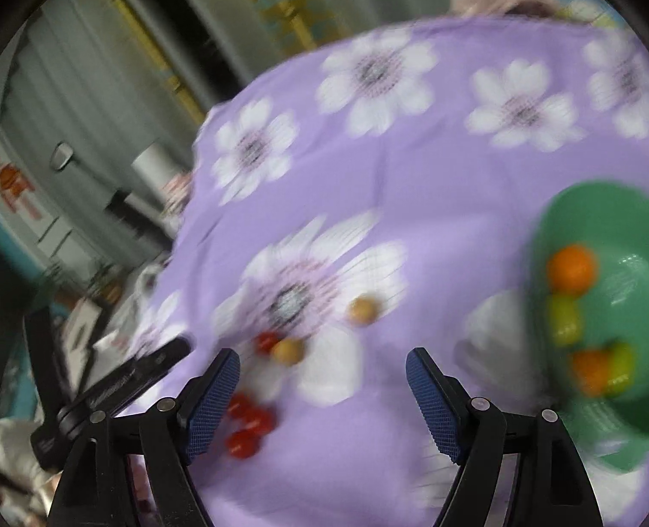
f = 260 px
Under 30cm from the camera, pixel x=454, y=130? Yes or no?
No

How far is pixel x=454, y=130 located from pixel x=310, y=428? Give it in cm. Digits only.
48.4

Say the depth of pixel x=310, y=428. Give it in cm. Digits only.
19.1

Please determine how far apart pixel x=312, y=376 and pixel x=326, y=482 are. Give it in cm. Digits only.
9.9

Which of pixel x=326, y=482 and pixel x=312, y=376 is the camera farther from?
pixel x=312, y=376

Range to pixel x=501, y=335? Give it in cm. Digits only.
14.7

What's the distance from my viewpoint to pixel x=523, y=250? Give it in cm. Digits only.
17.7

